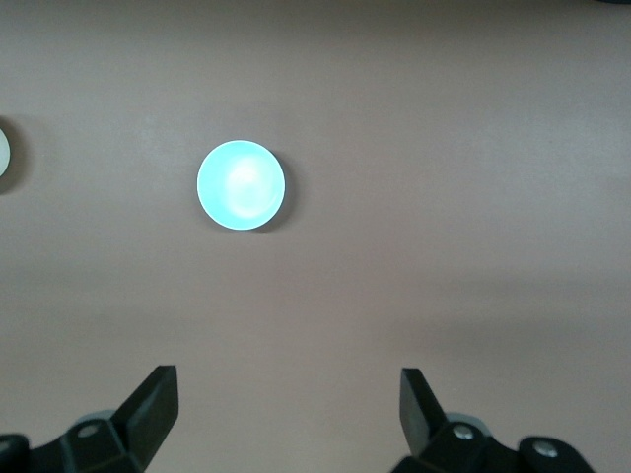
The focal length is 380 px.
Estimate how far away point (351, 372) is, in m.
0.579
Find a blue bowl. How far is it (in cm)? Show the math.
Position in the image: (241, 185)
Edges: (241, 140), (241, 230)
Size in the image = 230 − 140 = 90 px
Real size ≈ 12.4 cm
Distance from the camera = focal length × real size / size in the image = 380 × 12.4 / 90 = 52.4 cm
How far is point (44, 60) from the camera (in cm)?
55.3
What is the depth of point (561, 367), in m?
0.561
